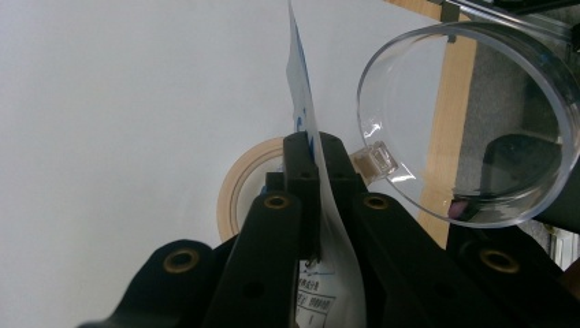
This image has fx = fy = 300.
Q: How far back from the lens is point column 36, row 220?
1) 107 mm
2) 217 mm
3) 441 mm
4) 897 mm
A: 2
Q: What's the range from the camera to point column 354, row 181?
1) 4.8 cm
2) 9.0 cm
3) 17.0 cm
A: 2
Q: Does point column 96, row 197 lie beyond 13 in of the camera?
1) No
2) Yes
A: 1
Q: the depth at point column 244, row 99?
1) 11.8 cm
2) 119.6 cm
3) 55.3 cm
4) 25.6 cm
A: 4
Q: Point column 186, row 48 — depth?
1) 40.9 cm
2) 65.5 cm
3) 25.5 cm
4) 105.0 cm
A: 3
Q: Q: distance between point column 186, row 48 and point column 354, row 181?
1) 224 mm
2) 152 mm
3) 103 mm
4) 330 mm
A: 1
